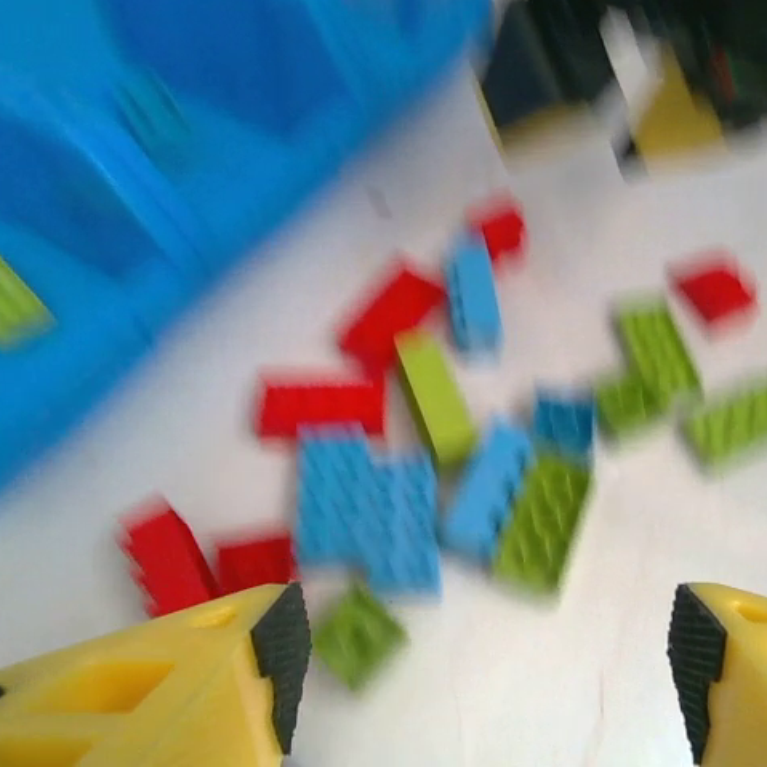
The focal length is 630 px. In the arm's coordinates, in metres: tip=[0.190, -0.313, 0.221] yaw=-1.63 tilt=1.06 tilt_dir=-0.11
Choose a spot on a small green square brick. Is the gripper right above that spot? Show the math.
Small green square brick: pixel (356, 639)
Going straight down, the gripper lands at: (448, 744)
Offset right in the image ~ -0.039 m
Offset up in the image ~ 0.036 m
Image right, in the arm's axes = (cos(yaw), sin(yaw)) = (cos(-1.63), sin(-1.63)) = (-0.059, -0.998)
Image up, in the arm's axes = (-sin(yaw), cos(yaw)) = (0.998, -0.059)
Move = offset right * image right + offset up * image up = -0.039 * (-0.059, -0.998) + 0.036 * (0.998, -0.059) = (0.038, 0.037) m
Target = tip + move = (0.190, -0.313) + (0.038, 0.037) = (0.228, -0.276) m
Distance to move = sqrt(0.038**2 + 0.037**2) = 0.053 m
Lined up (within 0.02 m)? 0.053 >= 0.02, so no
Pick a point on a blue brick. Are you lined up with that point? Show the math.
Blue brick: pixel (492, 482)
Going straight down, the gripper lands at: (448, 744)
Offset right in the image ~ 0.017 m
Offset up in the image ~ 0.101 m
Image right, in the arm's axes = (cos(yaw), sin(yaw)) = (cos(-1.63), sin(-1.63)) = (-0.059, -0.998)
Image up, in the arm's axes = (-sin(yaw), cos(yaw)) = (0.998, -0.059)
Move = offset right * image right + offset up * image up = 0.017 * (-0.059, -0.998) + 0.101 * (0.998, -0.059) = (0.100, -0.023) m
Target = tip + move = (0.190, -0.313) + (0.100, -0.023) = (0.290, -0.336) m
Distance to move = sqrt(0.100**2 + (-0.023)**2) = 0.103 m
Lined up (within 0.02 m)? 0.103 >= 0.02, so no
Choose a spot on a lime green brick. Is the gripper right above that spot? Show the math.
Lime green brick: pixel (441, 415)
Going straight down, the gripper lands at: (448, 744)
Offset right in the image ~ -0.007 m
Offset up in the image ~ 0.134 m
Image right, in the arm's axes = (cos(yaw), sin(yaw)) = (cos(-1.63), sin(-1.63)) = (-0.059, -0.998)
Image up, in the arm's axes = (-sin(yaw), cos(yaw)) = (0.998, -0.059)
Move = offset right * image right + offset up * image up = -0.007 * (-0.059, -0.998) + 0.134 * (0.998, -0.059) = (0.134, -0.001) m
Target = tip + move = (0.190, -0.313) + (0.134, -0.001) = (0.324, -0.314) m
Distance to move = sqrt(0.134**2 + (-0.001)**2) = 0.134 m
Lined up (within 0.02 m)? 0.134 >= 0.02, so no
